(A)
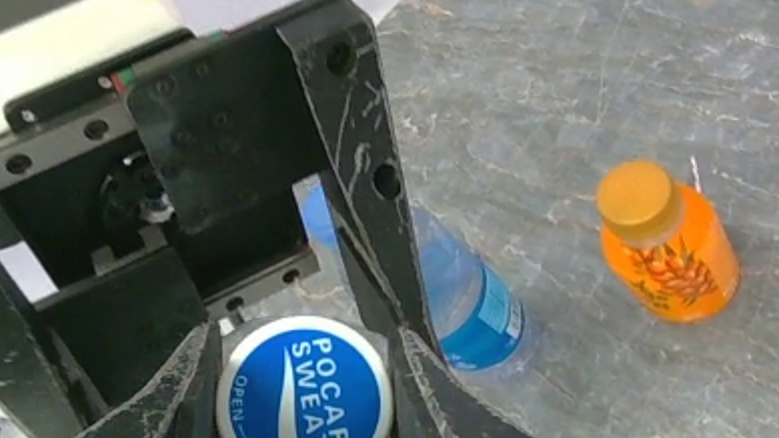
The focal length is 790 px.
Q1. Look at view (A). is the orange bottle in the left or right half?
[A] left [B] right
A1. B

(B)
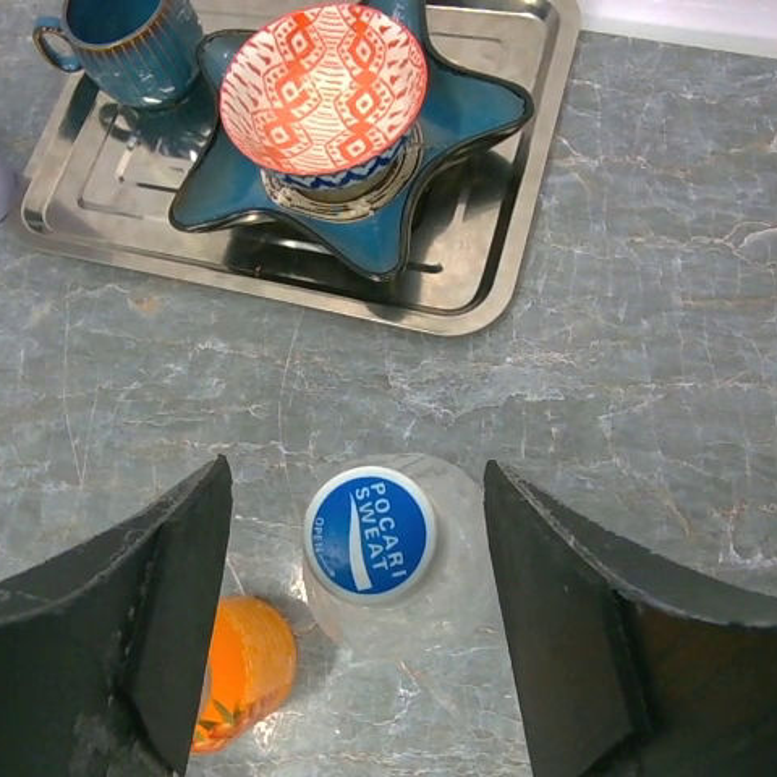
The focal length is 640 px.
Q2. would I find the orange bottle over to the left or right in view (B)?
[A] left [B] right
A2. A

